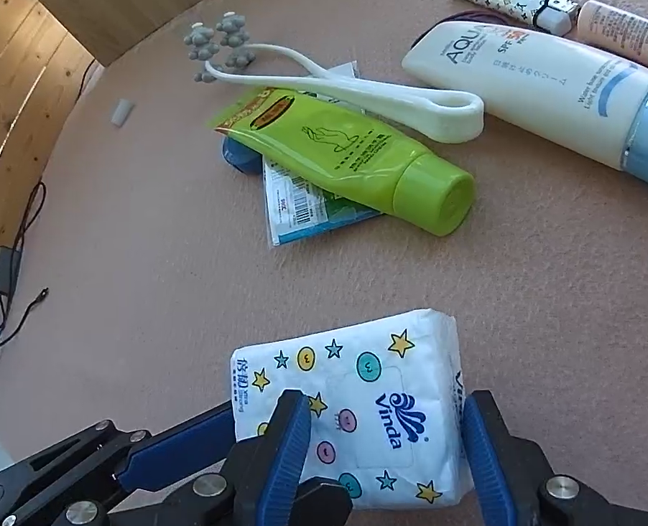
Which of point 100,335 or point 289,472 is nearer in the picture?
point 289,472

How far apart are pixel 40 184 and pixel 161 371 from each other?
0.531m

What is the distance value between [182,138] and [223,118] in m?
0.107

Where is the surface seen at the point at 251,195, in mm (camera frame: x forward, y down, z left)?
(255, -39, 43)

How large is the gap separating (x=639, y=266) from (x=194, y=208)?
0.844 feet

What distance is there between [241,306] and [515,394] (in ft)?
0.472

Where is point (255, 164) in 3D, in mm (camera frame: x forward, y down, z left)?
(250, -57, 40)

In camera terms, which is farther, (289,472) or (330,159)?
(330,159)

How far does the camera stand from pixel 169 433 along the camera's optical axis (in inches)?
5.58

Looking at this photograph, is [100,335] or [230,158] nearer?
[230,158]

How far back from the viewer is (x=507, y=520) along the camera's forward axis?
0.066m

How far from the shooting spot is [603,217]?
5.37 inches

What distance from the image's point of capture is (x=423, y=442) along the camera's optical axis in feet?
0.343

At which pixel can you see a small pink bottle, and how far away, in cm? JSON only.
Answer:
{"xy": [641, 38], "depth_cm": 12.8}

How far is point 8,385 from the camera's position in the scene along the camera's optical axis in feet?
1.501

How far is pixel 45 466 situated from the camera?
0.135 meters

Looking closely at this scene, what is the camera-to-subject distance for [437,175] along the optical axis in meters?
0.156

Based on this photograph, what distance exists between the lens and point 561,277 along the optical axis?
140mm
